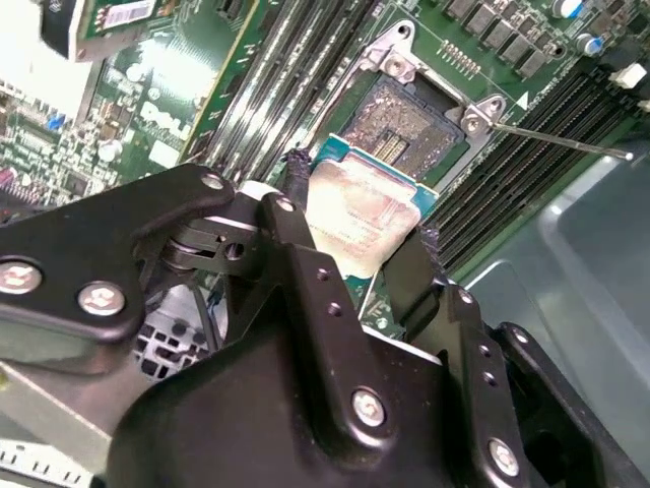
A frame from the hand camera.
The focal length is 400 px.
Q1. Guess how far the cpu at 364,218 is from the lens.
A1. 14.5 centimetres

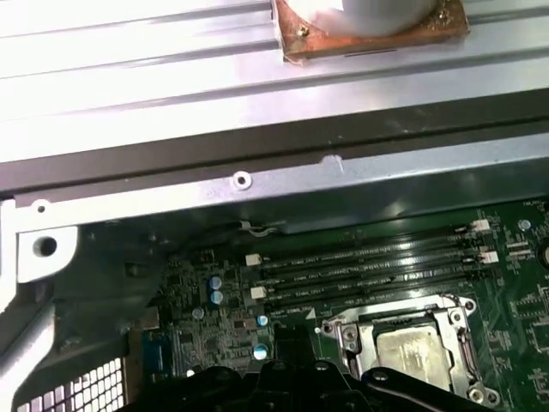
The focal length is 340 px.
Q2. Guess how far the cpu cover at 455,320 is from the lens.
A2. 21.3 centimetres

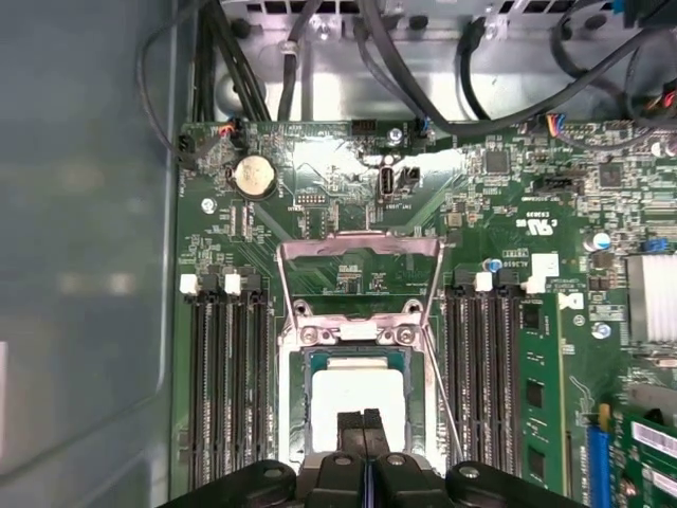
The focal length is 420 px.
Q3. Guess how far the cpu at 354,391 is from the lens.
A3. 19.5 centimetres

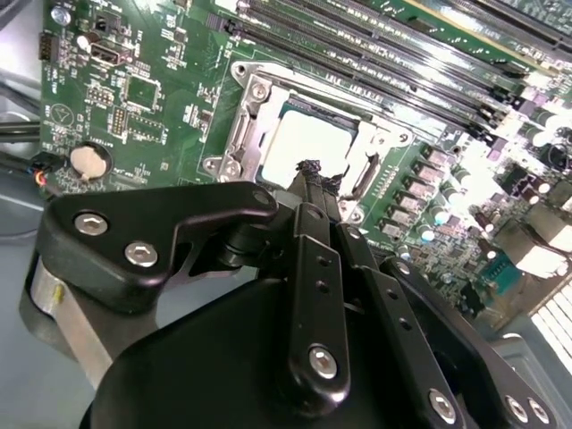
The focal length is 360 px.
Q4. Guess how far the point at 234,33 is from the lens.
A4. 16.8 centimetres

